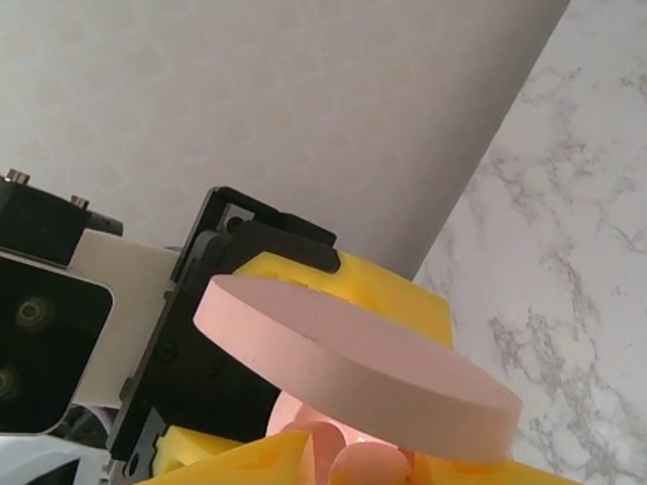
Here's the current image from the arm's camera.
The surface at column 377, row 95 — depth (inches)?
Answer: Around 26.9 inches
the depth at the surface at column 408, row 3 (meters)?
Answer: Around 0.646 meters
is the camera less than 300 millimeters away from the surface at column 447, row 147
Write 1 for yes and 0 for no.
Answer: 0
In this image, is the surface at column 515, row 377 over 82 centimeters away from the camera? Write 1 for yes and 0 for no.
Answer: 0
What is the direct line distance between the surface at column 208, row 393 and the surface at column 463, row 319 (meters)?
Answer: Around 0.484 meters
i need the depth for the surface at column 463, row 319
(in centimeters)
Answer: Around 62.0 centimeters
